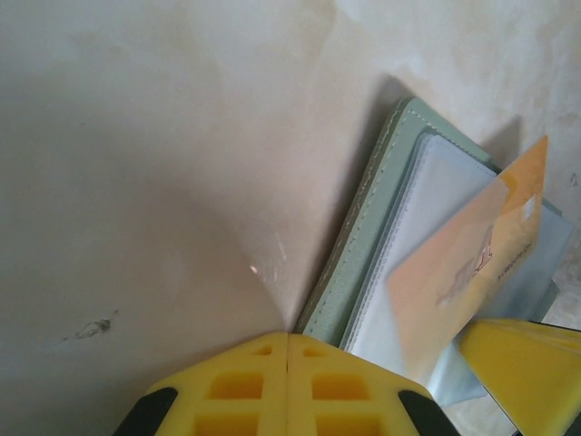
Distance of pixel (64,344) from the lens, in cm? Number only.
6.1
Which is further into the scene, pixel (213,115) or pixel (326,280)?
pixel (326,280)
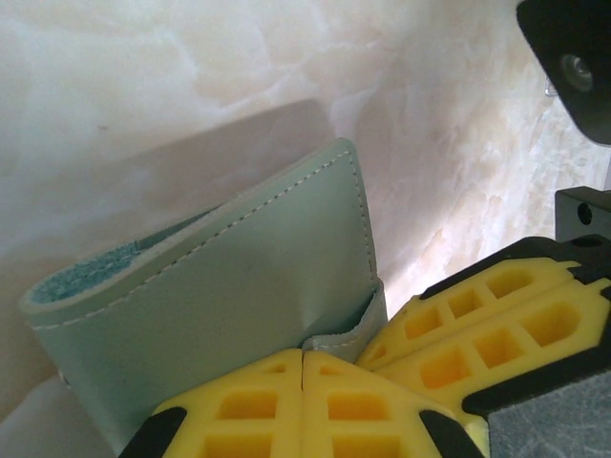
Distance of pixel (359,107) from the lens, in cm? Number only.
11.0
Which is further into the scene, pixel (59,251) or pixel (556,118)?
pixel (556,118)
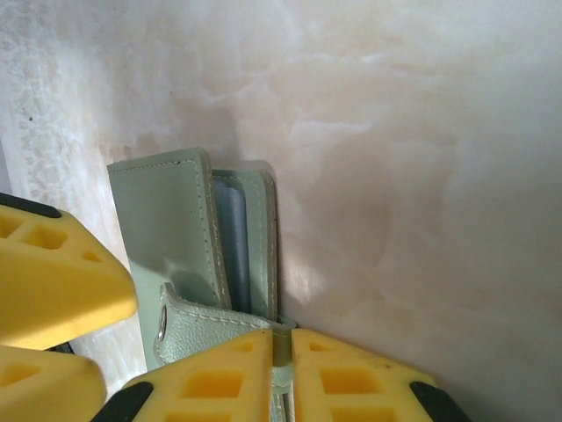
Distance of pixel (461,205) from the lens, in cm? Number only.
5.7
Which is further into the scene, pixel (34,364) or pixel (173,254)?
pixel (173,254)
